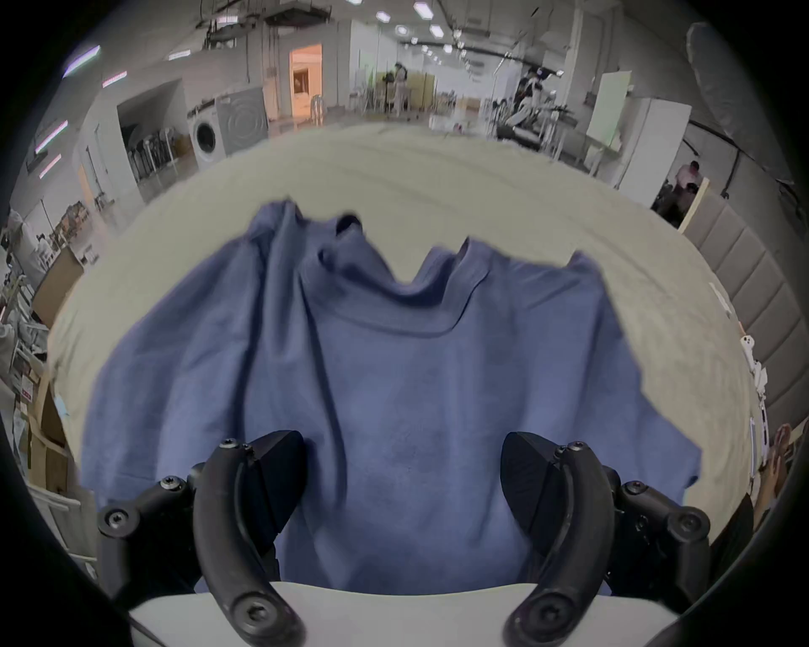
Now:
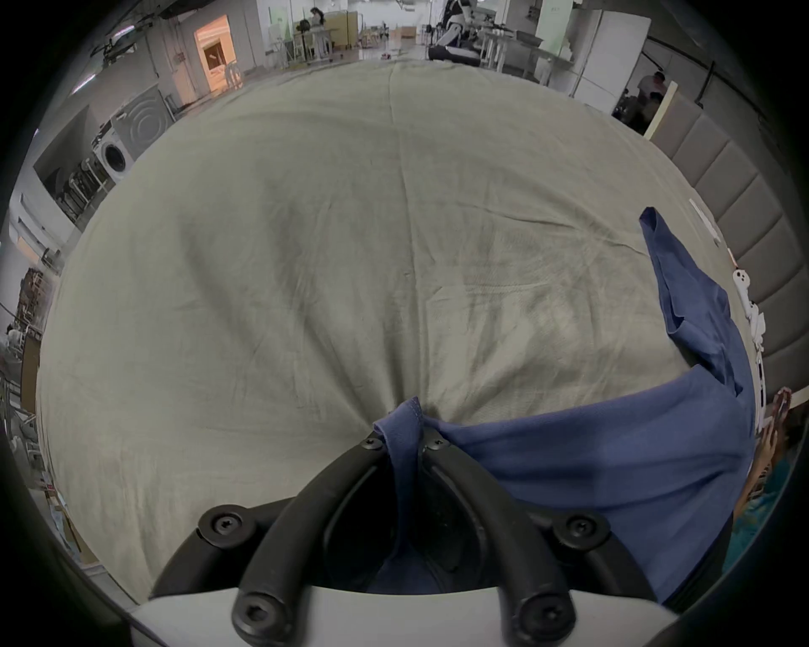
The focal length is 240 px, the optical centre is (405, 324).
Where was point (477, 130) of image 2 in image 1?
[605, 228]
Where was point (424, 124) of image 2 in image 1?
[582, 217]
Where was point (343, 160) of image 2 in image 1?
[563, 226]
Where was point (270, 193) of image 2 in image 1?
[538, 227]
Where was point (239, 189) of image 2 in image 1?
[510, 213]
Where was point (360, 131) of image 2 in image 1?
[556, 210]
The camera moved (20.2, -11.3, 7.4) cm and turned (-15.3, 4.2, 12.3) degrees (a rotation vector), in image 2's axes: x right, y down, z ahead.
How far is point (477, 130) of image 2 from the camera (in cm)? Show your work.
In image 1: (605, 228)
Lens distortion: too large to triangulate
Estimated depth ~ 18.2 cm
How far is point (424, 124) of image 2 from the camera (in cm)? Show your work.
In image 1: (582, 217)
Lens distortion: too large to triangulate
Estimated depth ~ 18.0 cm
